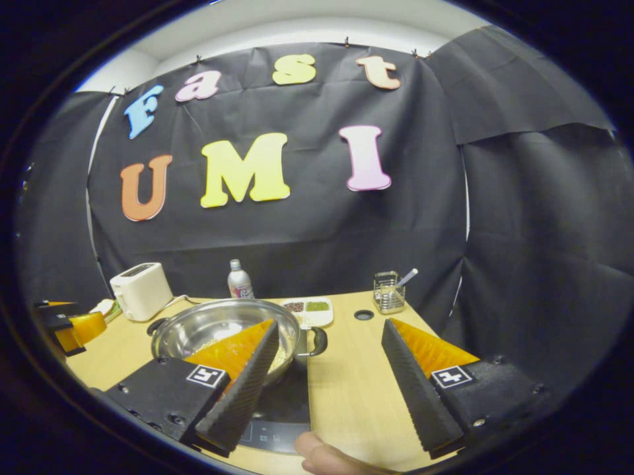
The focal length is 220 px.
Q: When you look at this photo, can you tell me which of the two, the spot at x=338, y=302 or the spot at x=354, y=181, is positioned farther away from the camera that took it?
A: It would be the spot at x=354, y=181.
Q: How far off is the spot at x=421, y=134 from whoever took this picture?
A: Somewhere near 706 mm.
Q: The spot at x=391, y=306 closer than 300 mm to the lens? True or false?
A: false
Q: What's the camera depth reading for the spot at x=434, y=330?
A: Estimated at 846 mm.
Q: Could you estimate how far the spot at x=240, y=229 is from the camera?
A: Approximately 786 mm.
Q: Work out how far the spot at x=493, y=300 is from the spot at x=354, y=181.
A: About 764 mm.
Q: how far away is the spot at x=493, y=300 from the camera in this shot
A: Depth: 568 mm.
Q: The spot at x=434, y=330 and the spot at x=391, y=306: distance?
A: Around 606 mm, point to point.
